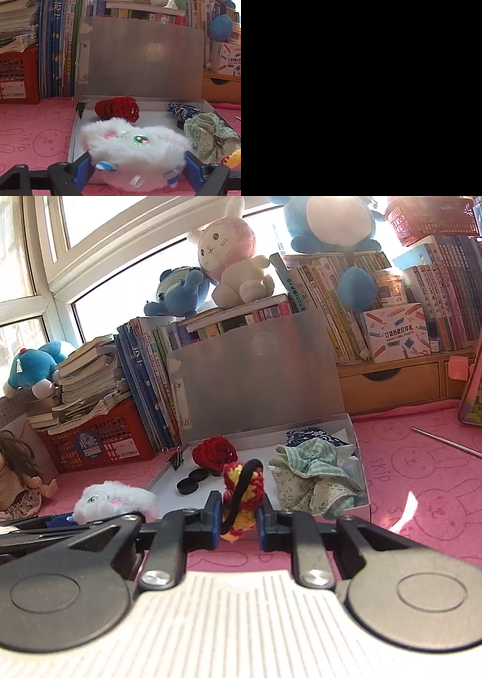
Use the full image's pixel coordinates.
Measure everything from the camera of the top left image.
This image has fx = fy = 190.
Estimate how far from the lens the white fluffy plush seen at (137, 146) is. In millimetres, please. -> ~122 millimetres
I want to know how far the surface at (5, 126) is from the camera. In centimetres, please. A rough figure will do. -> ~34 centimetres
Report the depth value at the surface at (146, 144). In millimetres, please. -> ~125 millimetres
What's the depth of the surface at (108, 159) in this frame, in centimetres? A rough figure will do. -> ~12 centimetres
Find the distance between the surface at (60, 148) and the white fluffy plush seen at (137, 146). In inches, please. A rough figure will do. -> ~9 inches
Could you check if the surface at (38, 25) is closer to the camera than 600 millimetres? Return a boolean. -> true
